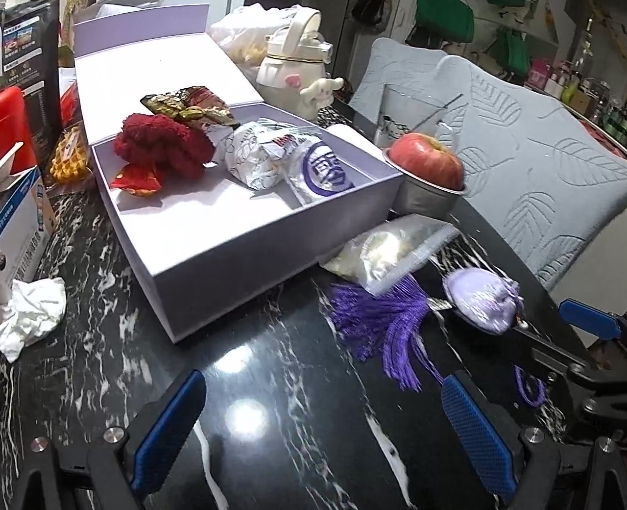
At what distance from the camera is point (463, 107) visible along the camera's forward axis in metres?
0.479

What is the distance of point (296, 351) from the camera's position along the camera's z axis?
0.179 metres

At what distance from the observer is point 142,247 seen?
0.713ft

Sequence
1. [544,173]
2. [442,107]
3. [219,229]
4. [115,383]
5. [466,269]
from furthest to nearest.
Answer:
[544,173] → [442,107] → [219,229] → [466,269] → [115,383]

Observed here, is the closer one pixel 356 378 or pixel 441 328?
pixel 356 378

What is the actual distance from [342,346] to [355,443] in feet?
0.209

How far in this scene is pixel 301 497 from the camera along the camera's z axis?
115 mm

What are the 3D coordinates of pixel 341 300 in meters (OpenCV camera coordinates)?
(0.020, 0.032, 0.213)

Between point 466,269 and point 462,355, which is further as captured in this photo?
point 466,269

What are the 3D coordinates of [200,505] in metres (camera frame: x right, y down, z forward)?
(-0.058, 0.121, 0.102)

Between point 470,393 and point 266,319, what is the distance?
13.7cm

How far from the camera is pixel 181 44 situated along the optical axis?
1.144 feet

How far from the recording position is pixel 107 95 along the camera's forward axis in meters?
0.260

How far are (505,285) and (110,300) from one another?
30.2cm

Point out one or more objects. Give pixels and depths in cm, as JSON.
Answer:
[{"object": "tassel", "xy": [381, 326], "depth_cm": 20.1}]

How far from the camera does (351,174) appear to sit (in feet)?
0.986

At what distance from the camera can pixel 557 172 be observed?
35.4cm

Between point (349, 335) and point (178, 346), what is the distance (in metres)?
0.112
